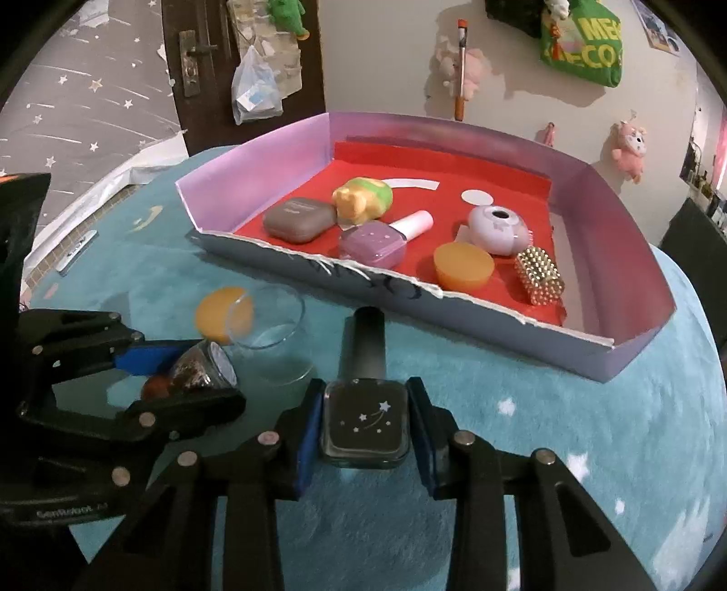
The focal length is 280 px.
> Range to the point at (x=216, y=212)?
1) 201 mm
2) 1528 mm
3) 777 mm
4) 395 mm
1)
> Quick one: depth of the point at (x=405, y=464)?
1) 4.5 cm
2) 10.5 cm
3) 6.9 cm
2)
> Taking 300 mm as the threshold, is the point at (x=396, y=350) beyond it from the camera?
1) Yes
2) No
2)
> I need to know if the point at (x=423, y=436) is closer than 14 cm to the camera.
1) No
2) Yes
2)
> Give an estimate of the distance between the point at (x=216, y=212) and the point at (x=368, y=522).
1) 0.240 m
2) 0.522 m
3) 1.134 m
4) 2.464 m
1)
